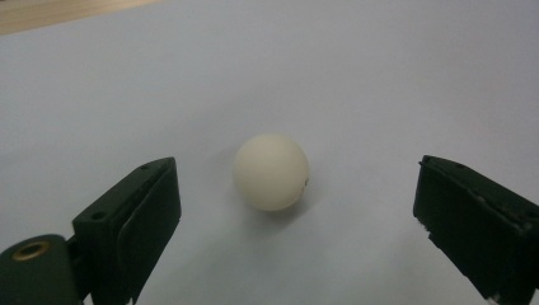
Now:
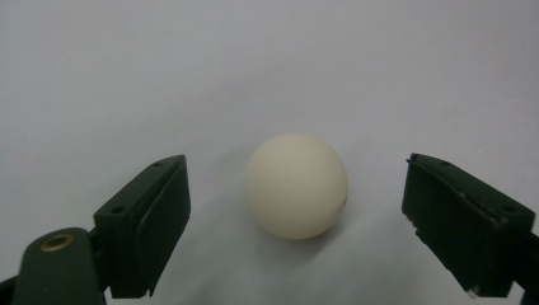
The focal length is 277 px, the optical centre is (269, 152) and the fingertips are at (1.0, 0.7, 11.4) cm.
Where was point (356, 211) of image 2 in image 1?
[321, 195]
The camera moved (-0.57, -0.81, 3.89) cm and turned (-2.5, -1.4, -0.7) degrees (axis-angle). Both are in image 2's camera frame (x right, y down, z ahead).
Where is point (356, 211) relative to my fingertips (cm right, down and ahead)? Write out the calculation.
Match in image 1: (321, 195)
Lens distortion: small
With the camera's turn undone = (321, 195) rotated by (2.5, 1.4, 0.7) degrees = (327, 184)
Parallax in x = 327 - 356 = -29 px
Pixels from centre = 327 - 269 = 58 px
Depth = (focal length × move right - pixels from centre × move ahead) / parallax = (277 × (-0.57) - 58 × 3.89) / (-29) = (-157.89 - 225.62) / (-29) = -383.51 / (-29) = 13.2 cm
Right of the camera = (x - centre x) × depth / focal length = (356 - 269) × 13.2 / 277 = 4.1 cm
Down from the camera = (y - centre y) × depth / focal length = (211 - 152) × 13.2 / 277 = 2.8 cm
From the fingertips = (right, down, depth) - fingertips = (4.1, 2.8, 13.2) - (1.0, 0.7, 11.4) = (3.1, 2.1, 1.8) cm
Between the fingers? no
